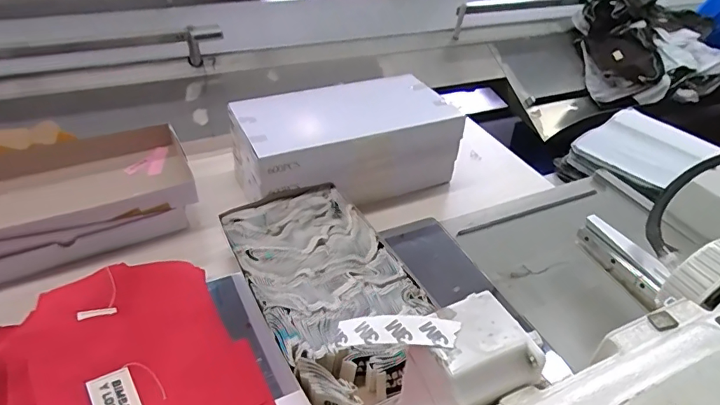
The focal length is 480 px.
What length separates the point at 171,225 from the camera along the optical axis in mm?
628

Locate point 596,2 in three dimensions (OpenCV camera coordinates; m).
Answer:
(0.749, -0.634, 1.520)

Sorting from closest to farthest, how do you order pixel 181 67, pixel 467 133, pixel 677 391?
pixel 677 391 → pixel 467 133 → pixel 181 67

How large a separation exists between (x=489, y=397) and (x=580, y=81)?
4.864 ft

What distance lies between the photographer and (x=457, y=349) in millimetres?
211

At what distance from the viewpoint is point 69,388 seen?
418 mm

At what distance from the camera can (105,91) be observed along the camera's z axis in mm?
1042

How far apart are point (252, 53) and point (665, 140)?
3.126 feet

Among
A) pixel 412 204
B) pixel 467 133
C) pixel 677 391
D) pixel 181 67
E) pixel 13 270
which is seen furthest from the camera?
pixel 181 67

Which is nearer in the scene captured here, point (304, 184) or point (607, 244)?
point (607, 244)

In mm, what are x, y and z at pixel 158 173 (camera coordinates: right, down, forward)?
(-289, -42, 689)

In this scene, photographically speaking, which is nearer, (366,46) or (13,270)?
(13,270)

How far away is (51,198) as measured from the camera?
2.065 ft

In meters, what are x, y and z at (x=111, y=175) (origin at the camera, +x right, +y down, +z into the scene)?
(-0.344, -0.037, 0.664)

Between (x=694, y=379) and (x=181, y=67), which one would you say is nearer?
(x=694, y=379)

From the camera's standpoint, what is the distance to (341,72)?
1271 mm

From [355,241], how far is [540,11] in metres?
1.273

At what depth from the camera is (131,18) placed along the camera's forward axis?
4.397 feet

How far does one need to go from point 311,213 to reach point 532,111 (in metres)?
0.948

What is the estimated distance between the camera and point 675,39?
4.751 feet

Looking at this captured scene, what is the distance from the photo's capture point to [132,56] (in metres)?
1.059

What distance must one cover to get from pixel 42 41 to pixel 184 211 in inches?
26.25

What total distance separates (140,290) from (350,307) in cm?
22.5
